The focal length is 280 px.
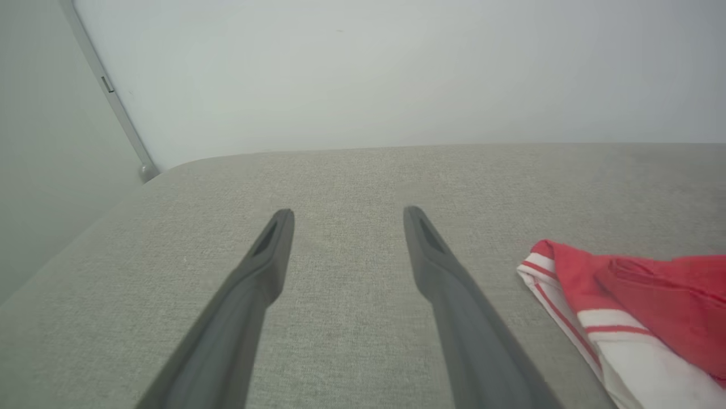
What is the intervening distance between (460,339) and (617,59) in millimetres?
723

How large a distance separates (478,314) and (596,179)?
359 mm

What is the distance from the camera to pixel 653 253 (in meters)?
0.222

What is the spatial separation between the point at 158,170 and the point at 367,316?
0.845 meters

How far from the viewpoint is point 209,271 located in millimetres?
244

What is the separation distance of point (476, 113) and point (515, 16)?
18.6 cm

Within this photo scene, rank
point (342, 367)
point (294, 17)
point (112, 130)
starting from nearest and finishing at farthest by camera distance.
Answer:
point (342, 367) → point (294, 17) → point (112, 130)

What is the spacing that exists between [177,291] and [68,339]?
8.5 centimetres

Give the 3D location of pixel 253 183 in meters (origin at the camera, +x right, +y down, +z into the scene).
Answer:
(-0.151, -0.015, 0.376)

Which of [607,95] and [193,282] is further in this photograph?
[607,95]

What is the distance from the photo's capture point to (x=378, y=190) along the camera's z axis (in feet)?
1.082

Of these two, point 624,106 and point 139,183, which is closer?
point 624,106

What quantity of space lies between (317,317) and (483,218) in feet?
0.594

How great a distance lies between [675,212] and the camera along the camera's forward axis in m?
0.262

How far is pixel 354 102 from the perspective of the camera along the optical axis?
2.012ft

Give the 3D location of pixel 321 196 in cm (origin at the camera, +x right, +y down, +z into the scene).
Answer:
(-5.0, 0.3, 32.8)

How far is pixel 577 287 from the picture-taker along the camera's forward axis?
0.174 m

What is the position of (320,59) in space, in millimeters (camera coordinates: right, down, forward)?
(-91, -279, 573)

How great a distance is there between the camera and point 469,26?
1.694 ft

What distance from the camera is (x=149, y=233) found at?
0.301 meters

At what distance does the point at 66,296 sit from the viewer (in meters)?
0.236

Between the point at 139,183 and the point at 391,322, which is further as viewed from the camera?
the point at 139,183

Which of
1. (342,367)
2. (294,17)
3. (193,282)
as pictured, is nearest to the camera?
(342,367)
